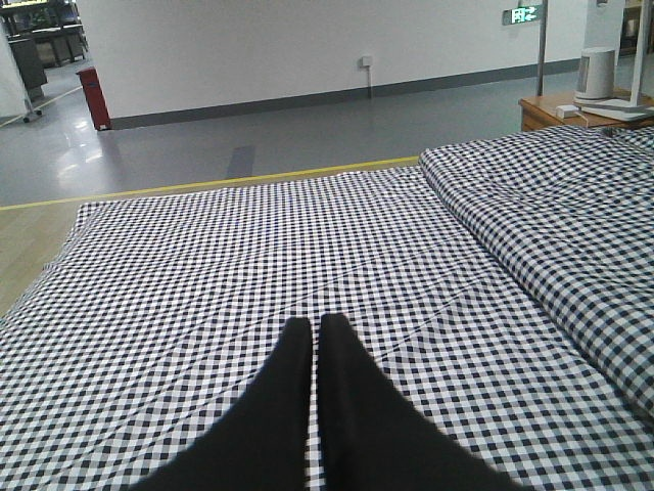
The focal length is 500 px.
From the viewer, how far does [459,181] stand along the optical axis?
4.045 ft

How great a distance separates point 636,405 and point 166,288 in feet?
2.692

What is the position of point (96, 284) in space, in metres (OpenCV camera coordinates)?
(-0.477, 0.130, 1.099)

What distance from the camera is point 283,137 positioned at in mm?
3859

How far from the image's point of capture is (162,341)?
88.0cm

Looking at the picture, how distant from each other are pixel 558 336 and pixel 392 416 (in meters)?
0.789

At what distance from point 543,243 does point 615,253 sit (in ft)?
0.359

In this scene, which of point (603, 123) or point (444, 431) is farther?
point (603, 123)

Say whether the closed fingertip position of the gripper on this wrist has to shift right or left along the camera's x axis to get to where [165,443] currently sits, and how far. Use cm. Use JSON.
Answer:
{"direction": "left", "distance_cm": 20.2}

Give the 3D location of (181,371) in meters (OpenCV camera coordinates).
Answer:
(-0.214, 0.232, 0.799)

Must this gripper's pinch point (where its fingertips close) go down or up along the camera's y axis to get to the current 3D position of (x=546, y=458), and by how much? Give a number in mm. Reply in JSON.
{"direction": "down", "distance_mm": 241}

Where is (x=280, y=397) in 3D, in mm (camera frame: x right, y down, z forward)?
(-6, 28, 81)

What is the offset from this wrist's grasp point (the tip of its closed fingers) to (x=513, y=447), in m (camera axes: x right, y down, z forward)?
(0.234, 0.236, 0.490)

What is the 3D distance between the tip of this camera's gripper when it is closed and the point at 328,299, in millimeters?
820

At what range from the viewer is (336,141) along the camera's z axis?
360.6 centimetres

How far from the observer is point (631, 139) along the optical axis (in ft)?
4.480

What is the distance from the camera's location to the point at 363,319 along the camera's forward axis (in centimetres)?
86.4

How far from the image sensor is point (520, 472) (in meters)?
0.581

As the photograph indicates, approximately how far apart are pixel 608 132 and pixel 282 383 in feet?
5.188

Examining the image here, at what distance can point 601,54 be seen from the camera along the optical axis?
1797mm

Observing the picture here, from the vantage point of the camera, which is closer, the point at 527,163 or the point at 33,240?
the point at 527,163

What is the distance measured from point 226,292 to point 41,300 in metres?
0.407

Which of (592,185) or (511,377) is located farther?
(592,185)

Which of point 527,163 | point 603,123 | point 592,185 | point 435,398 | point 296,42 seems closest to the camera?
point 435,398

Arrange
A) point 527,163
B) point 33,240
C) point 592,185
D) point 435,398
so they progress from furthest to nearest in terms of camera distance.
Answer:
point 33,240, point 527,163, point 592,185, point 435,398

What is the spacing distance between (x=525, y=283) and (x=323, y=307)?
351mm

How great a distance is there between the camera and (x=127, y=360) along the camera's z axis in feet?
2.768
